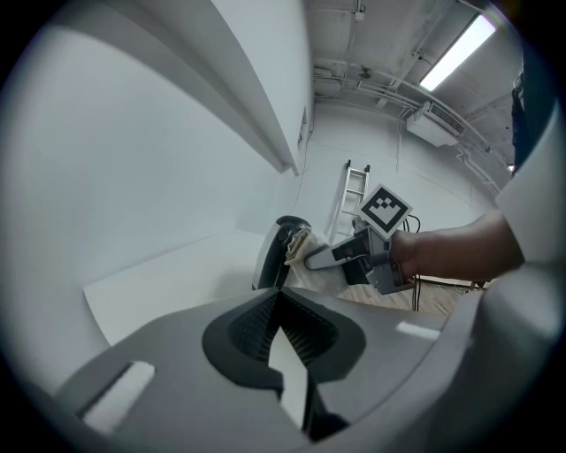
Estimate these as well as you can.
Nearer to camera: the point @ (299, 249), or point (309, 182)?
point @ (299, 249)

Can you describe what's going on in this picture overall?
A wide, fisheye view from a gripper shows a white-walled room with a lit ceiling light, exposed pipes and a ladder at the back. On the right, a person's arm reaches in by another gripper-like device, which is at a dark object with something pale and crumpled beside it. The camera's own grey and black gripper fills the bottom of the view.

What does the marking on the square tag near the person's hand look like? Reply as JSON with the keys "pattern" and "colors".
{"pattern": "blocky, pixel-like squares inside a dark border", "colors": ["black", "white"]}

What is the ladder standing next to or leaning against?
The white back wall.

